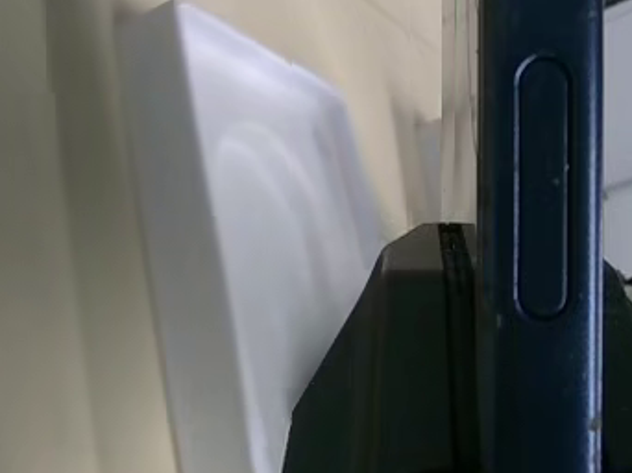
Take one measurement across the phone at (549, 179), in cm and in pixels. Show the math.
Physical size: about 1.0 cm
Edges: (479, 179), (601, 179)
Size in pixels = 601 - 479 = 122 px
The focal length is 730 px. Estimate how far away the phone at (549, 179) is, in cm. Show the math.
Depth = focal length * physical size / size in pixels = 730 * 1.0 / 122 = 6.0 cm
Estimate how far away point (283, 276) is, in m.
0.253
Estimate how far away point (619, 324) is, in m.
0.072
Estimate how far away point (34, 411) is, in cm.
15.3
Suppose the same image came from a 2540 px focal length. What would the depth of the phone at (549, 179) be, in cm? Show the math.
Depth = focal length * physical size / size in pixels = 2540 * 1.0 / 122 = 20.8 cm
